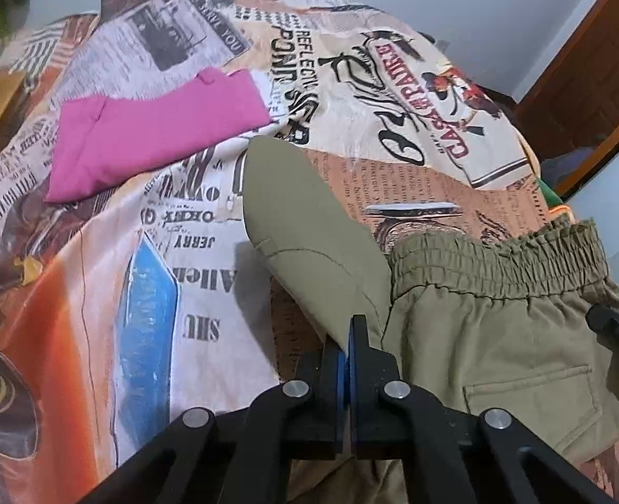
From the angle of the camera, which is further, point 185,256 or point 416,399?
point 185,256

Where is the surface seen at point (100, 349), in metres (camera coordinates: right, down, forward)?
(-0.144, 0.066, 0.178)

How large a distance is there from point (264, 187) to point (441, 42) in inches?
73.73

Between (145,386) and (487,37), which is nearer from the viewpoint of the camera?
(145,386)

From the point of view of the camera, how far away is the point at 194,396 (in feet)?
0.514

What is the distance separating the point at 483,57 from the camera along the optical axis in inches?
60.53

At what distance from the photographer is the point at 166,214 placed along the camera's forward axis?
248 mm

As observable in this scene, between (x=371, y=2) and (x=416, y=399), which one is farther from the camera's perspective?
(x=371, y=2)

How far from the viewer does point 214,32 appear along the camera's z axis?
1.348 feet

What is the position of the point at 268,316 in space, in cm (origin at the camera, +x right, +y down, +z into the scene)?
(-2.6, 4.0, 19.9)

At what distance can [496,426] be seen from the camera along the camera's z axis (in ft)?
0.188

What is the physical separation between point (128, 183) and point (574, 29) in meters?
2.484

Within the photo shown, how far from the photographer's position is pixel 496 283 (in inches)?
7.60

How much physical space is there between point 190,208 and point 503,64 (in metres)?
2.265

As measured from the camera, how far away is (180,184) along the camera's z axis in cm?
25.7

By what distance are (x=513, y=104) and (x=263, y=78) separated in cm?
232.8

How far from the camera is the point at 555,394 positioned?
5.68 inches

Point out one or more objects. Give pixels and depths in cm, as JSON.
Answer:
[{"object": "newspaper-print cover", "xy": [136, 231], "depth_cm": 23.3}]
